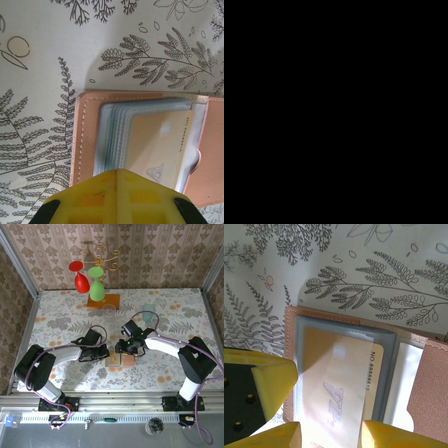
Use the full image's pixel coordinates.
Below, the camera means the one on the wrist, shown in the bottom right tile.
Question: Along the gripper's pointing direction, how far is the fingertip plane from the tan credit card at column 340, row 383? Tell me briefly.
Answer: 1.8 in in the pointing direction.

